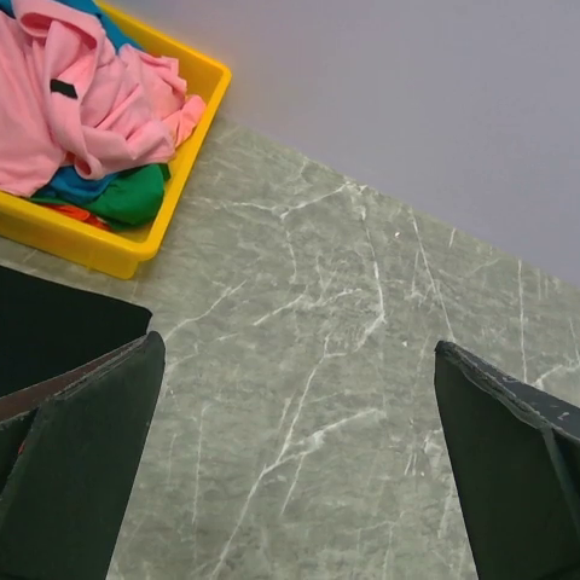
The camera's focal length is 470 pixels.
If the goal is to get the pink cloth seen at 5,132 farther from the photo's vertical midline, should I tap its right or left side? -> Right.
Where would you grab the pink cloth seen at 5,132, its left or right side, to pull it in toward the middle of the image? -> Right.
